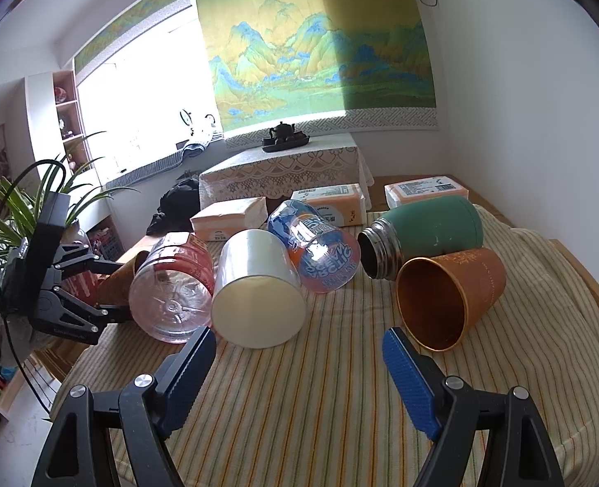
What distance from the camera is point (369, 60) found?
125.5cm

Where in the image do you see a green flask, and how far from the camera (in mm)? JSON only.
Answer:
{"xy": [425, 230], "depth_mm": 204}

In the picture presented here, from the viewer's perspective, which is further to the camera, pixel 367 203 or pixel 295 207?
pixel 367 203

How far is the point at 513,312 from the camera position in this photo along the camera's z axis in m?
0.166

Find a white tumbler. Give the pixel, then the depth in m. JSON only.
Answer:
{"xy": [256, 289], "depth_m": 0.173}

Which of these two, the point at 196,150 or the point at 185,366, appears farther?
the point at 196,150

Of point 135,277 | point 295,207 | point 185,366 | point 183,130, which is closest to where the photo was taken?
point 185,366

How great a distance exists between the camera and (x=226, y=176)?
1.064 meters

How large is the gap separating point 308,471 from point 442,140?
186.3 centimetres

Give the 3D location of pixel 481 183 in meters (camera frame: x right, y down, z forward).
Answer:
(1.011, -0.353, 1.121)

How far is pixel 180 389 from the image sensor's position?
6.9 cm

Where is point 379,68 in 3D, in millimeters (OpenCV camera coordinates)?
(503, -1122, 1275)

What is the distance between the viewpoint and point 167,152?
1771mm

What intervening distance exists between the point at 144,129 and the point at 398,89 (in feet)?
8.361

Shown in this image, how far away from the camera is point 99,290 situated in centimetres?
24.8

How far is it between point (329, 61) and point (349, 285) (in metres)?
1.597

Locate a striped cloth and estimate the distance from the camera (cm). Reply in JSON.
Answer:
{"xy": [318, 408], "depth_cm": 14.5}

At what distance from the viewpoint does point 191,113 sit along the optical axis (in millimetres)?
2146

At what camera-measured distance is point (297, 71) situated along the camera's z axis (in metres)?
1.358

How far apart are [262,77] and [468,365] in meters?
1.769
